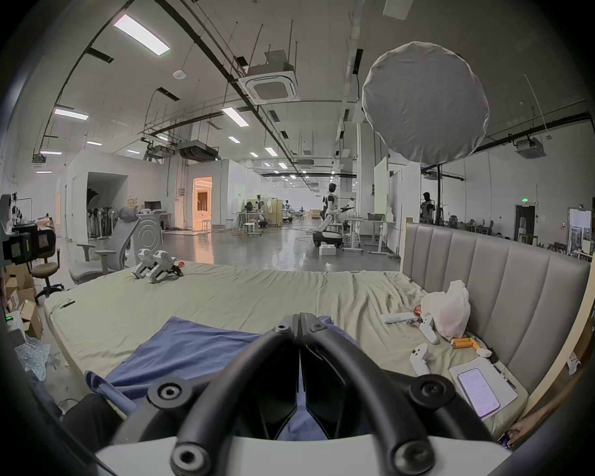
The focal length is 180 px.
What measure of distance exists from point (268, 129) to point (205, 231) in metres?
4.346

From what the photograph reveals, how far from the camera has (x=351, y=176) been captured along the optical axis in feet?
22.671

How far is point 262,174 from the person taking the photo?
307.60 inches

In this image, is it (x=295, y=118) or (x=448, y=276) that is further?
(x=295, y=118)

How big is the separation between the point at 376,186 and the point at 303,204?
382.4 cm

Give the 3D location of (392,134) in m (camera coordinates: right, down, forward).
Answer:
(0.644, -0.705, 1.024)

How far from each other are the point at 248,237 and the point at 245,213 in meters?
1.333

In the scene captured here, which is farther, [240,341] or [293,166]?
[293,166]

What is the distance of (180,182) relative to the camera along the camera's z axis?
21.738ft

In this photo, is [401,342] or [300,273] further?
[300,273]

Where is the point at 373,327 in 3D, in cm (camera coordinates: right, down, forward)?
(27.2, 32.5, 57.8)

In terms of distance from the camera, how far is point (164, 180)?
249.41 inches

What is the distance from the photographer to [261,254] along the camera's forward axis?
12.287 ft

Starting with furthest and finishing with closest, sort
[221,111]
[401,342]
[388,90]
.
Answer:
1. [221,111]
2. [388,90]
3. [401,342]

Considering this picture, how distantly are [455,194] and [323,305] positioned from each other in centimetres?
963.8

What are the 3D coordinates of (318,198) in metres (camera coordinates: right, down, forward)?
(0.867, -1.652, 7.639)

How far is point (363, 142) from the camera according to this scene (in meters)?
5.446

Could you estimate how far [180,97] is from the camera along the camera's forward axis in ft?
14.775

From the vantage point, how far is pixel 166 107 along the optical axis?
4857mm

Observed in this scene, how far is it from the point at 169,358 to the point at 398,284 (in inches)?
42.93

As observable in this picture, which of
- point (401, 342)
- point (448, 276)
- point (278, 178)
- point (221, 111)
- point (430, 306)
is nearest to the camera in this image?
point (401, 342)

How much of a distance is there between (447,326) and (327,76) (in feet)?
21.132

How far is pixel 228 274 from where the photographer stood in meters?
1.117
